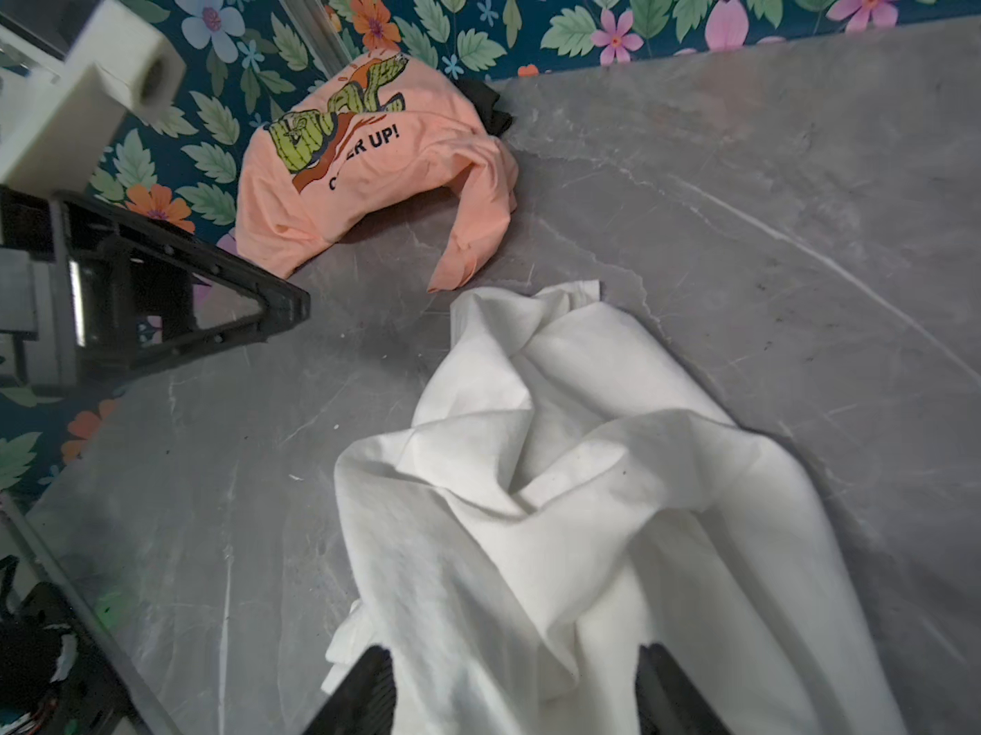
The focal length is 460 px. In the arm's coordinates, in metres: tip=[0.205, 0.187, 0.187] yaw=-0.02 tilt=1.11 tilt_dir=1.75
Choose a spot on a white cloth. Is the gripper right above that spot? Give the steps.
White cloth: at (574, 520)
Where the gripper would land: (602, 700)
Offset right in the picture: about 0.001 m
Offset up in the picture: about 0.055 m
Picture right, in the arm's axes = (cos(yaw), sin(yaw)) = (cos(-0.02), sin(-0.02)) = (1.000, -0.020)
Picture up, in the arm's axes = (-sin(yaw), cos(yaw)) = (0.020, 1.000)
Move = offset right * picture right + offset up * picture up = 0.001 * (1.000, -0.020) + 0.055 * (0.020, 1.000) = (0.002, 0.055) m
Goal = tip + move = (0.205, 0.187) + (0.002, 0.055) = (0.207, 0.242) m
Distance to move = sqrt(0.002^2 + 0.055^2) = 0.055 m
Lined up (within 0.02 m)? 0.055 >= 0.02, so no
